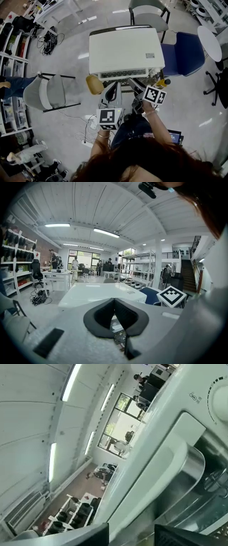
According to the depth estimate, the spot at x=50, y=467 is 269 centimeters from the camera.
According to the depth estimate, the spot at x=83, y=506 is 307 centimeters from the camera.
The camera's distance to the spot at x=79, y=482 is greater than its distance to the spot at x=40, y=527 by 252 centimeters.
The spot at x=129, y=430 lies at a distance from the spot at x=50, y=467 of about 342 centimeters.
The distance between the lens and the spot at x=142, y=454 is 11 centimeters.
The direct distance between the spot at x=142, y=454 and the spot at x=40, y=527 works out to 335 centimeters.
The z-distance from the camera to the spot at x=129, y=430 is 459 centimeters.
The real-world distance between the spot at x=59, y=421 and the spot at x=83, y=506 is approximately 259 centimeters.
